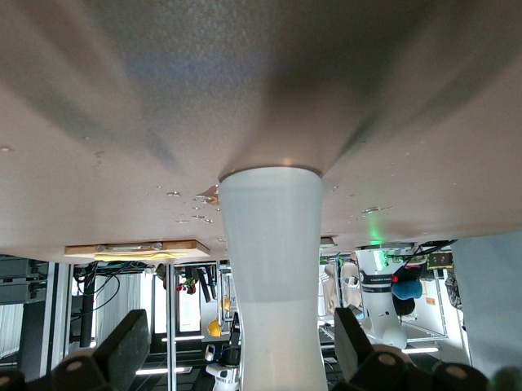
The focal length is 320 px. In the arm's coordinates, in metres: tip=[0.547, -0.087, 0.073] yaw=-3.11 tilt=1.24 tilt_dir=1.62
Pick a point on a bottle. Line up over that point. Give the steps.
Bottle: at (269, 243)
Spot straight below the gripper: (237, 162)
Gap right in the picture ≈ 0.017 m
Gap up in the picture ≈ -0.012 m
Picture right, in the arm's axes = (cos(yaw), sin(yaw)) = (cos(-3.11), sin(-3.11)) = (-1.000, -0.032)
Picture up, in the arm's axes = (-sin(yaw), cos(yaw)) = (0.032, -1.000)
Move = gap right × picture right + gap up × picture up = 0.017 × (-1.000, -0.032) + (-0.012) × (0.032, -1.000) = (-0.017, 0.011) m
Target = tip + move = (0.547, -0.087) + (-0.017, 0.011) = (0.530, -0.076) m
Distance to move = √((-0.017)² + 0.011²) = 0.02025 m
Already lined up (within 0.02 m)? 0.02025 ≥ 0.02, so no
